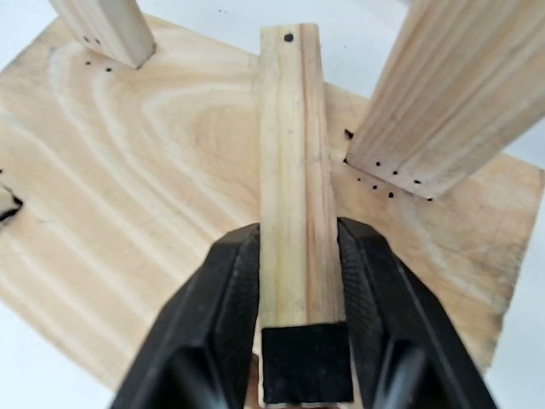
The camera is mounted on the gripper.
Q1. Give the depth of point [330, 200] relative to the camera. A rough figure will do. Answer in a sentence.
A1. The z-distance from the camera to point [330, 200] is 10 centimeters.

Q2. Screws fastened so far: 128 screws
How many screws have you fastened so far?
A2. 128 screws

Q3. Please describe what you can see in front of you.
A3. A flat wooden board lies on a white surface, with wooden posts standing on it near the far side. My two black gripper fingers are on either side of a narrow strip of wood that has a black patch at its near end. Small dark dots mark the posts and the board around them.

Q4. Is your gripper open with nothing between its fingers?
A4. No, there is a strip of wood between the fingers.

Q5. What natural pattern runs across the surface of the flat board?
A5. Wavy wood grain

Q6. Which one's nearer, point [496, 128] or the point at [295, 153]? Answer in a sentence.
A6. Of point [496, 128] and the point at [295, 153], the one in front from the camera's view is point [496, 128].

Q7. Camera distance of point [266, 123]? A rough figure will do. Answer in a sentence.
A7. The distance between the lens and point [266, 123] is 11 centimeters.

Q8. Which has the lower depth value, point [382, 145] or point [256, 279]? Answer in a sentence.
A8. Of point [256, 279] and point [382, 145], the one nearer the lens is point [256, 279].

